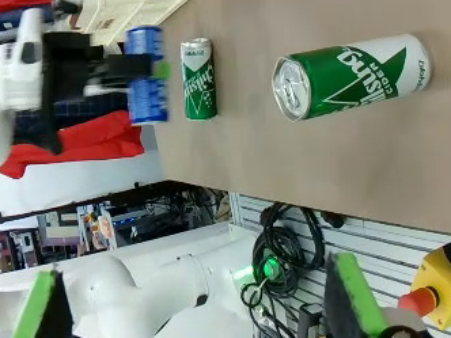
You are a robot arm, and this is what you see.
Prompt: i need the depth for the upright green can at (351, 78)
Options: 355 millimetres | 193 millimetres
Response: 355 millimetres

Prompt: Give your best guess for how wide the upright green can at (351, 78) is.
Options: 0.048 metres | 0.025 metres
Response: 0.048 metres

